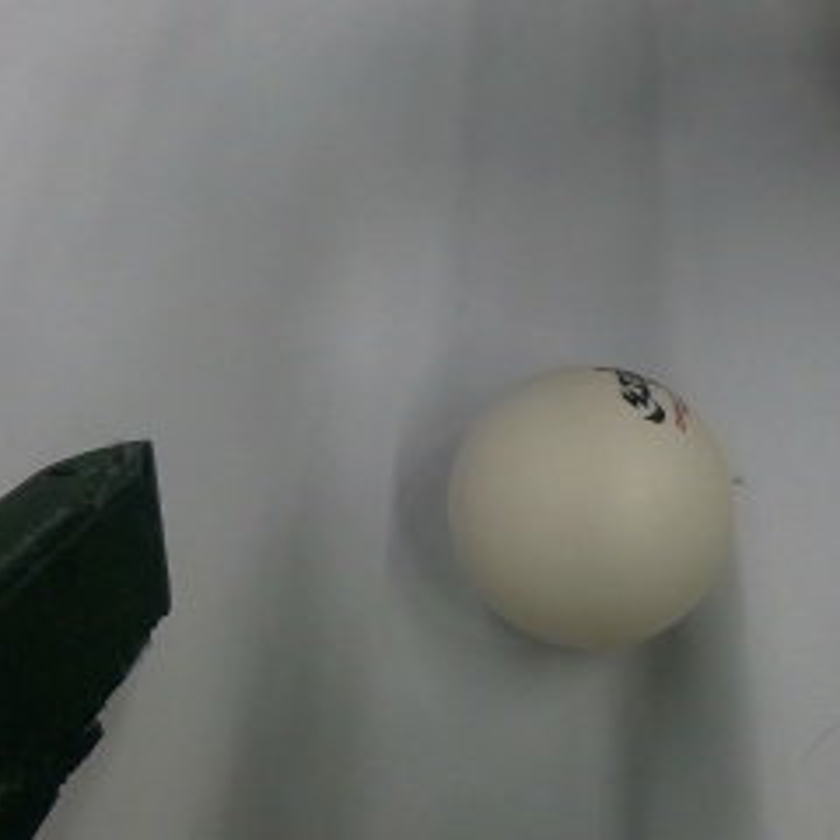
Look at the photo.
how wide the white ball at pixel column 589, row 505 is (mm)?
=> 38 mm.
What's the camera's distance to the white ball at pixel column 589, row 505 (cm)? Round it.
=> 10 cm.
